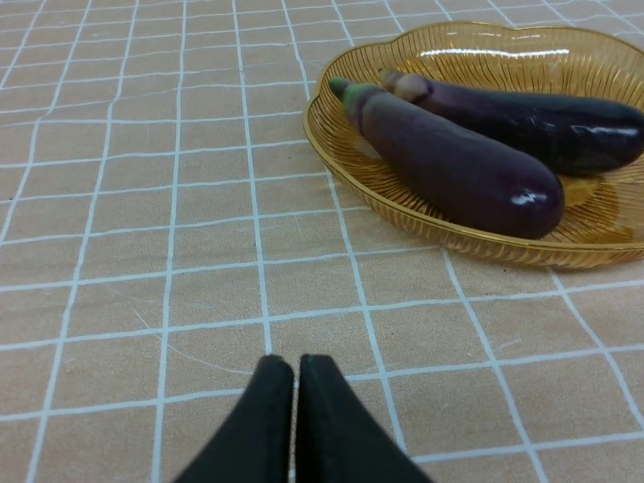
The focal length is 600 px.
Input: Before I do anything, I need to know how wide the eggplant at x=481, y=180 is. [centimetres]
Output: 4.1 cm
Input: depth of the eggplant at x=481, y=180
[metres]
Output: 0.286 m
